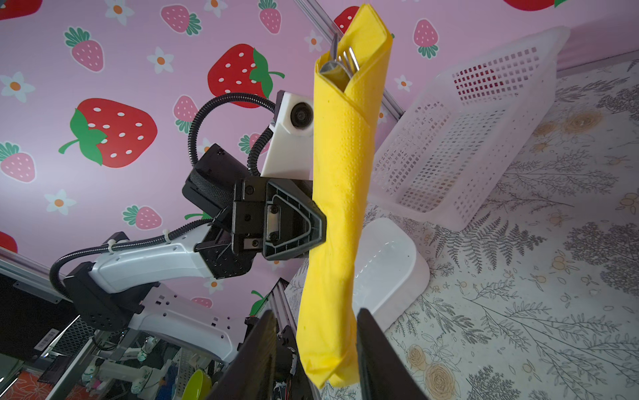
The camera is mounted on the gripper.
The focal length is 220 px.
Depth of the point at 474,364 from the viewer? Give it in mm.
Estimated at 276 mm.

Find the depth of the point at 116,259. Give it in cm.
The depth is 31.6 cm.

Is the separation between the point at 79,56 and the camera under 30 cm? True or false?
false

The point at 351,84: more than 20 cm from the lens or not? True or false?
false

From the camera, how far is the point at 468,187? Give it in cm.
Roughly 33.3 cm from the viewpoint.

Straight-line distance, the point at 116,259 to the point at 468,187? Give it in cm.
Best guess: 51.8 cm.

